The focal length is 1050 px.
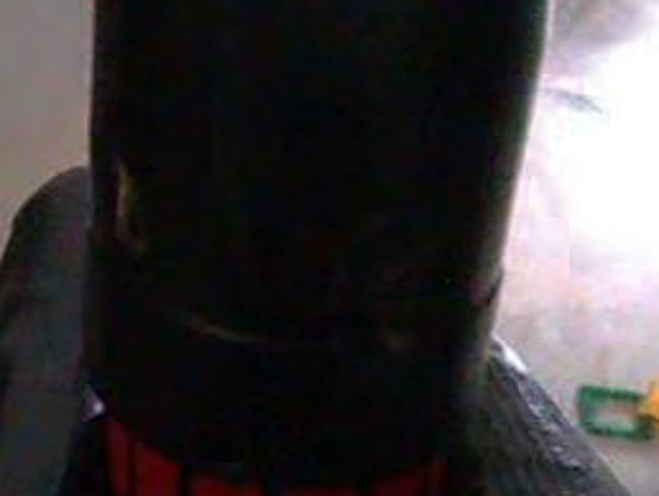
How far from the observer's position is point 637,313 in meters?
1.290

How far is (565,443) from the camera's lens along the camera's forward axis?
7.3cm

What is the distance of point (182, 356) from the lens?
5.7cm

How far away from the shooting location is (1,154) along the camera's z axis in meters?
0.510

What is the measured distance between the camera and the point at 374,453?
0.060 meters

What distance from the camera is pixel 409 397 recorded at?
0.060 meters

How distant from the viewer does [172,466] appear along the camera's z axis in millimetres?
60
